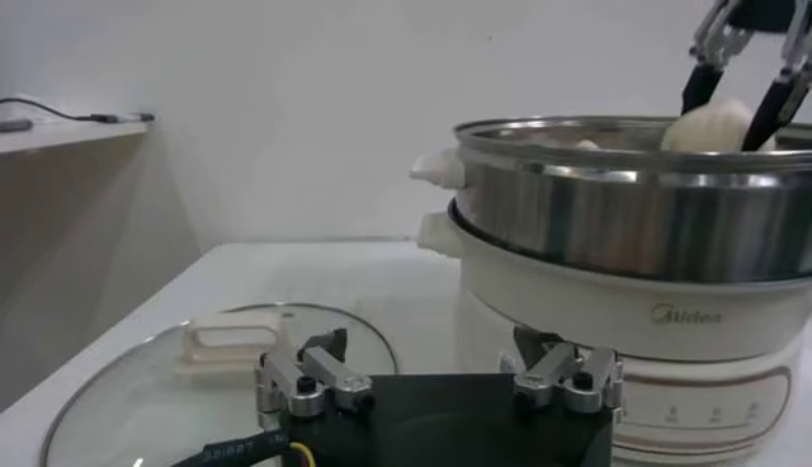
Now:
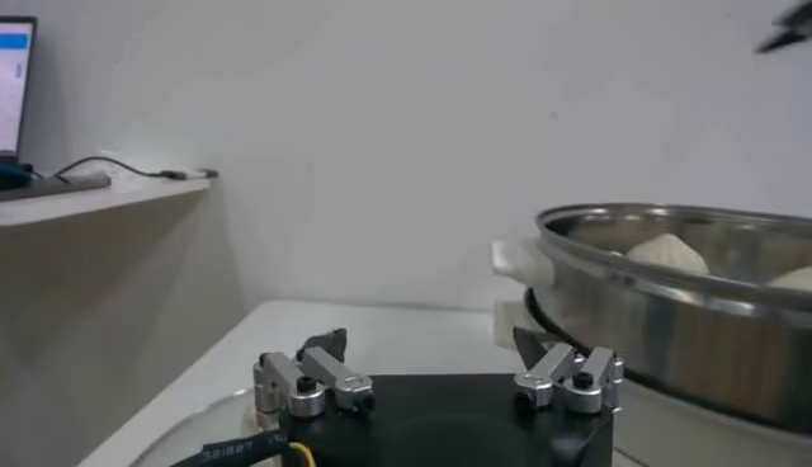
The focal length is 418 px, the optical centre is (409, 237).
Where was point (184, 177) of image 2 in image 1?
[116, 120]
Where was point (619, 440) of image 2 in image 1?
[534, 320]
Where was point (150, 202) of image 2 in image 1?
[84, 150]
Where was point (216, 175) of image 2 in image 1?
[152, 119]
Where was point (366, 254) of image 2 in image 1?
[316, 193]
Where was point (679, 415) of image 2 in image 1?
[580, 286]
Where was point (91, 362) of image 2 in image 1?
[43, 321]
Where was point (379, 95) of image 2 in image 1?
[317, 25]
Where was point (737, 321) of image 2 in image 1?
[625, 189]
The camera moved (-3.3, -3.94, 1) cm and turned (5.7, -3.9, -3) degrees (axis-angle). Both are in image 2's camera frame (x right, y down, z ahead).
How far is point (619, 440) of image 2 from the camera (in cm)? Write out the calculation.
Same point in image 1: (534, 320)
Lens distortion: small
Without the rotation = (534, 320) rotated by (-5.7, 3.9, 3) degrees = (564, 374)
Parallax in y = 374 - 440 = -66 px
Pixels from centre = 374 - 237 = 137 px
Depth = (focal length * move down - pixels from centre * move ahead) / parallax = (418 * (-3.94) - 137 * 1) / (-66) = (-1646.92 - 137) / (-66) = -1783.92 / (-66) = 27.0 cm
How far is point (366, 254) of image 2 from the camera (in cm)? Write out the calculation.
Same point in image 1: (316, 193)
Lens distortion: small
Without the rotation = (316, 193) rotated by (-5.7, 3.9, 3) degrees = (347, 231)
Parallax in y = 231 - 254 = -23 px
Pixels from centre = 231 - 237 = -6 px
Depth = (focal length * move down - pixels from centre * move ahead) / parallax = (418 * (-3.94) - (-6) * 1) / (-23) = (-1646.92 - (-6)) / (-23) = -1640.92 / (-23) = 71.3 cm
